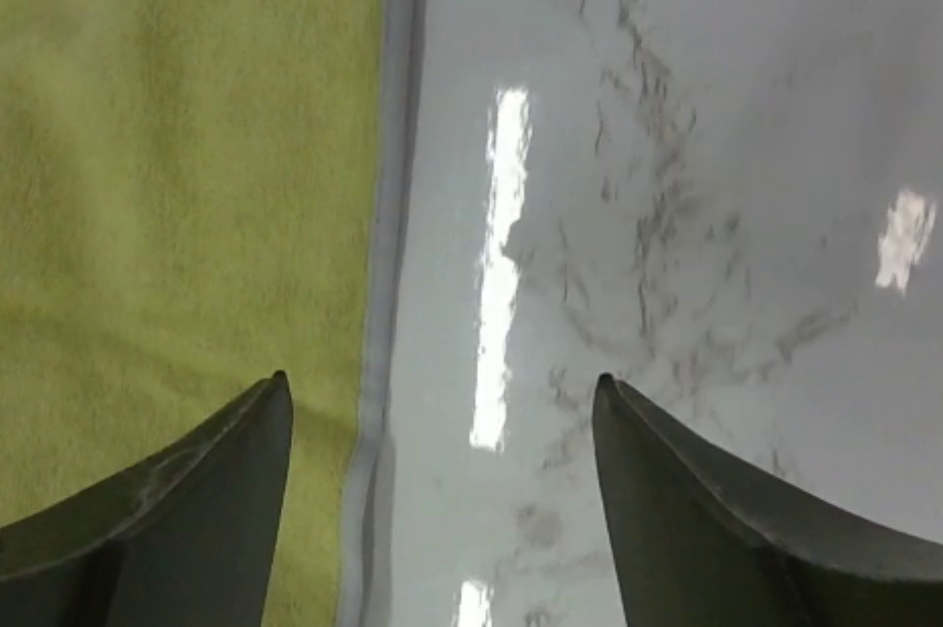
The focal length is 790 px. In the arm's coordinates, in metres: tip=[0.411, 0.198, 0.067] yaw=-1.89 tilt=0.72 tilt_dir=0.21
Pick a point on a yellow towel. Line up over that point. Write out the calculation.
Yellow towel: pixel (118, 112)
Where the gripper would land: (528, 322)
Offset right in the image ≈ -0.118 m
Offset up in the image ≈ 0.051 m
Image right, in the arm's axes = (cos(yaw), sin(yaw)) = (cos(-1.89), sin(-1.89)) = (-0.314, -0.949)
Image up, in the arm's axes = (-sin(yaw), cos(yaw)) = (0.949, -0.314)
Move = offset right × image right + offset up × image up = -0.118 × (-0.314, -0.949) + 0.051 × (0.949, -0.314) = (0.085, 0.096) m
New position = tip + move = (0.411, 0.198) + (0.085, 0.096) = (0.496, 0.294) m
Distance to move = √(0.085² + 0.096²) = 0.128 m
Lined up before moving (within 0.02 m)? 0.128 ≥ 0.02, so no
